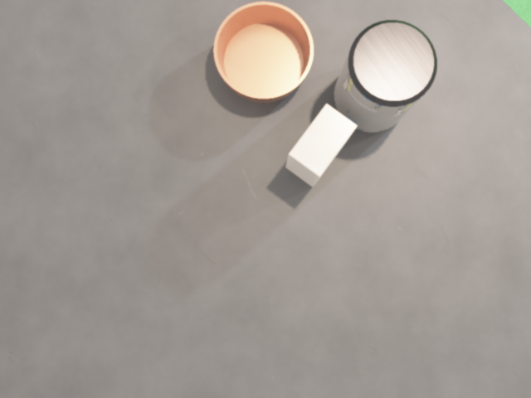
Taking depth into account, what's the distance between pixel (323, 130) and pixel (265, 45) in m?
0.133m.
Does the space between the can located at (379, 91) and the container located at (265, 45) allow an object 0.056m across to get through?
Nope.
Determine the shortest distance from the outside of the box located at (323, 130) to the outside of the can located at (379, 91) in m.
0.015m.
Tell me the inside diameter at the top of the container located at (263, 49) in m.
0.088m.
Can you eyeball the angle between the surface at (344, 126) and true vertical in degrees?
90 deg.
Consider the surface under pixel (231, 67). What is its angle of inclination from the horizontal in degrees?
0 deg.
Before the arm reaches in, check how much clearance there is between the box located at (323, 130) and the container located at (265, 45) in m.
0.035m.
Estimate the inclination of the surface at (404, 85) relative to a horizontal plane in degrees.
0 deg.
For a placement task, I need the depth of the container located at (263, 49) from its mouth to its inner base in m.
0.034m.
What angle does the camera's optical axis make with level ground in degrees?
84 deg.
